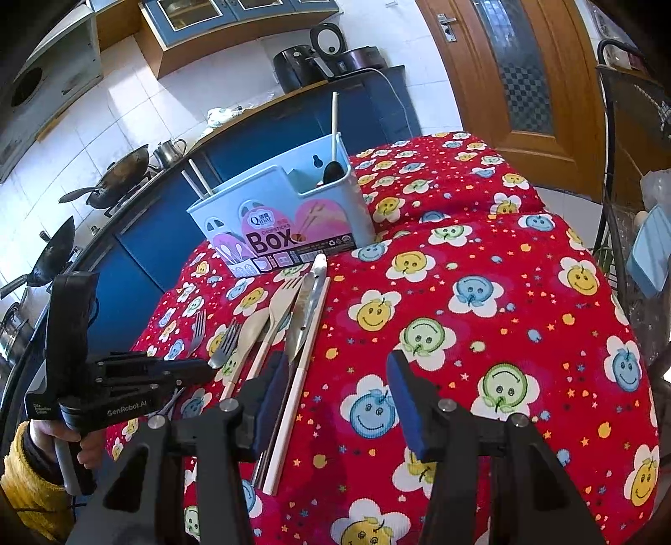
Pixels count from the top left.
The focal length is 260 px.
lens-to-surface at (216,384) distance	19.9 centimeters
farther of the surface at (203,295) and the surface at (513,215)	The surface at (203,295)
nearest pick (the surface at (302,337), the surface at (386,482))	The surface at (386,482)
farther target (the surface at (201,224), the surface at (490,451))	The surface at (201,224)
distance between the surface at (513,215) and the surface at (490,451)	21.7 centimeters
